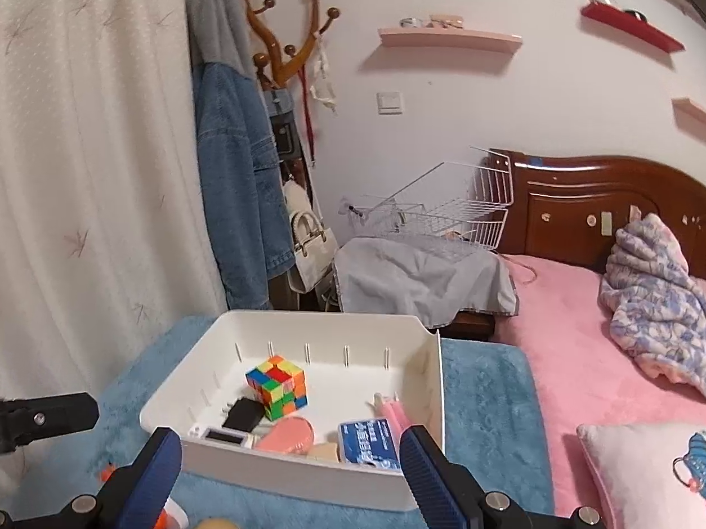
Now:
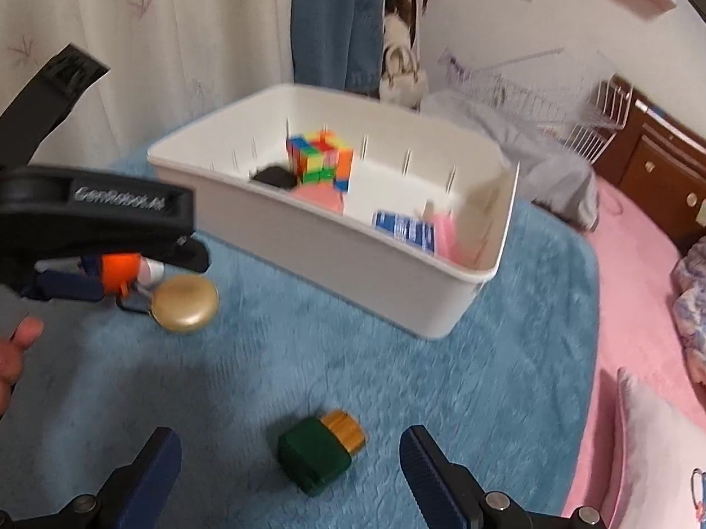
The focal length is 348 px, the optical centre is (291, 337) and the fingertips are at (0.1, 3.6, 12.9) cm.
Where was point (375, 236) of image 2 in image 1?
[348, 468]
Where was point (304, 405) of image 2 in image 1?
out of view
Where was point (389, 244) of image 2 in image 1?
[361, 471]
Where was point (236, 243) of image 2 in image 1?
[237, 482]
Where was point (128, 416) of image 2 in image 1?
out of view
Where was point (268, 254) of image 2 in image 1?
[267, 487]
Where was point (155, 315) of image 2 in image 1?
out of view
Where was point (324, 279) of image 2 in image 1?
[317, 496]
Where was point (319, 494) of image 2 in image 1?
out of view
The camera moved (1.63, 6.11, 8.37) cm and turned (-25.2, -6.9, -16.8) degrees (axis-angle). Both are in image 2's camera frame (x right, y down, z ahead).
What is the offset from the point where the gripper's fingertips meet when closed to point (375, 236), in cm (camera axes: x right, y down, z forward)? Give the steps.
Same point in image 1: (348, 468)
Lens distortion: too large to triangulate
Depth ~ 19.5 cm
Right of the camera ~ 4.9 cm
Down from the camera ~ -6.0 cm
From the fingertips = (right, down, depth) - fingertips = (4.9, -6.0, 19.5) - (0.1, 3.6, 12.9) = (4.8, -9.6, 6.6) cm
Between the fingers? no
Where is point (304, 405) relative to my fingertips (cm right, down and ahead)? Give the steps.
Same point in image 1: out of view, so can't triangulate
Depth ~ 22.4 cm
Right of the camera = (x - centre x) * depth / focal length = (304 - 291) * 22.4 / 348 = 0.8 cm
Down from the camera = (y - centre y) * depth / focal length = (405 - 337) * 22.4 / 348 = 4.4 cm
From the fingertips = (right, down, depth) - fingertips = (0.8, 4.4, 22.4) - (0.1, 3.6, 12.9) = (0.7, 0.8, 9.5) cm
Between the fingers? no
